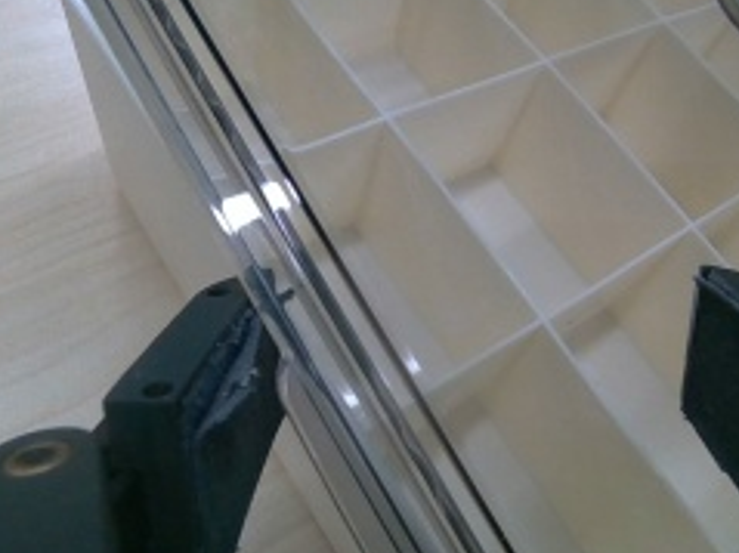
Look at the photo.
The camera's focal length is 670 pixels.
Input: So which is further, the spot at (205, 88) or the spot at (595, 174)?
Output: The spot at (595, 174) is further.
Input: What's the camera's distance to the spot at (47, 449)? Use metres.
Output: I'd estimate 0.068 metres.
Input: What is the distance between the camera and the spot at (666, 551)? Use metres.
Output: 0.144 metres, roughly.
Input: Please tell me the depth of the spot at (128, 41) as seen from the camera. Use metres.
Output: The spot at (128, 41) sits about 0.096 metres away.
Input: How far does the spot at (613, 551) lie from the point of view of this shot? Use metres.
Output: Looks like 0.161 metres.
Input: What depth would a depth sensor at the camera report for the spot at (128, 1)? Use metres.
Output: That's 0.096 metres.
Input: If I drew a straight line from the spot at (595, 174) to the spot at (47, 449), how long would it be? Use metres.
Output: About 0.165 metres.
